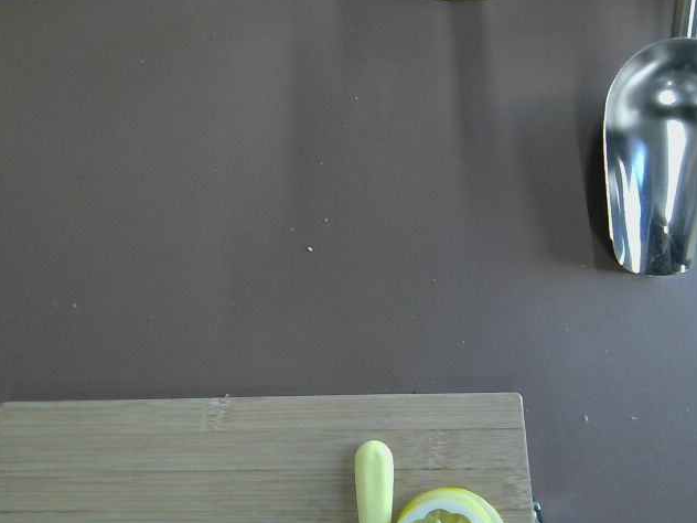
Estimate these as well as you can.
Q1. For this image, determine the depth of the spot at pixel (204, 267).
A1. around 0.350 meters

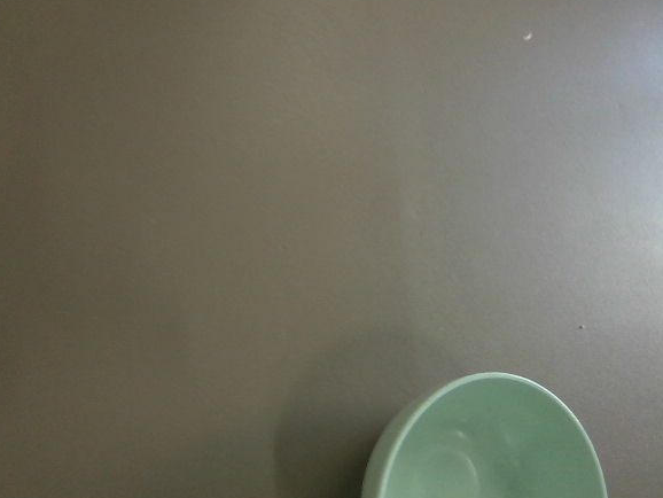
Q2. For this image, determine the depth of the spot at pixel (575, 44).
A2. around 0.408 meters

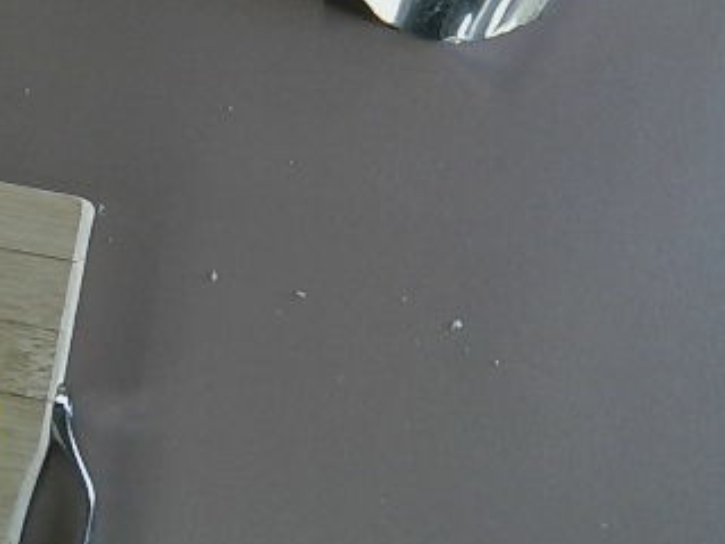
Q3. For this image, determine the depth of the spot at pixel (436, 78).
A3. around 0.345 meters

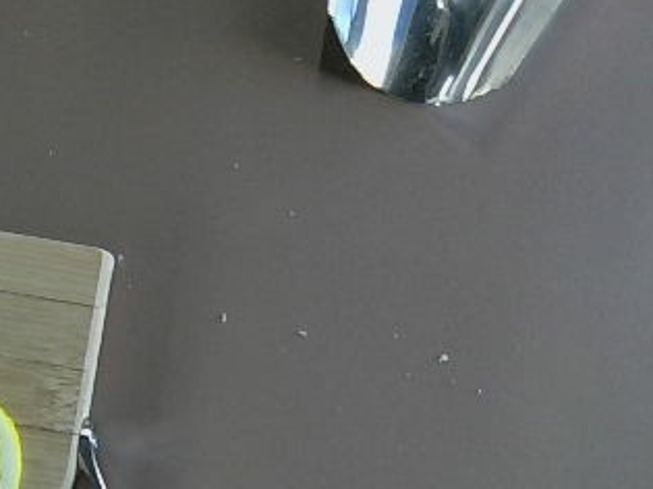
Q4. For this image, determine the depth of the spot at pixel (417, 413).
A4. around 0.342 meters

